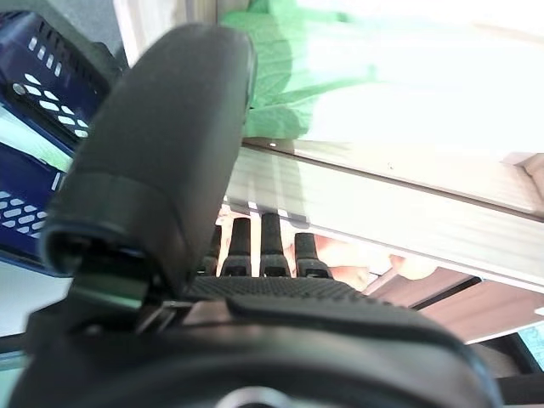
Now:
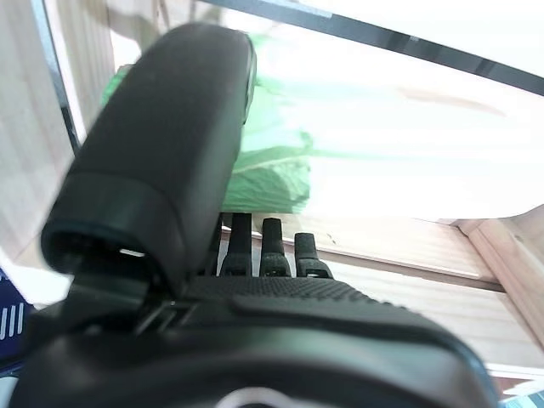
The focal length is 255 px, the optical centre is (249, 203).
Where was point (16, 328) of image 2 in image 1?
hidden
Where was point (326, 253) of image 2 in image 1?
[383, 178]
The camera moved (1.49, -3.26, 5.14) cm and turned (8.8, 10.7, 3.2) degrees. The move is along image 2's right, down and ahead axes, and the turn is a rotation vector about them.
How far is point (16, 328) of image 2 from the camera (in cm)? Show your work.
In image 1: hidden, so can't triangulate
Depth ≈ 46.8 cm
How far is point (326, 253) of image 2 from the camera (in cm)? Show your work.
In image 1: (383, 178)
Lens distortion: small
With the camera's turn undone = (383, 178) rotated by (-8.8, -10.7, -3.2) degrees = (326, 212)
Shift in y = 212 − 253 = -41 px
Pixels from centre = 212 − 203 = 9 px
Depth = (focal length × move down − pixels from centre × move ahead) / shift = (255 × (-3.26) − 9 × 5.14) / (-41) = (-831.3 − 46.26) / (-41) = -877.56 / (-41) = 21.4 cm
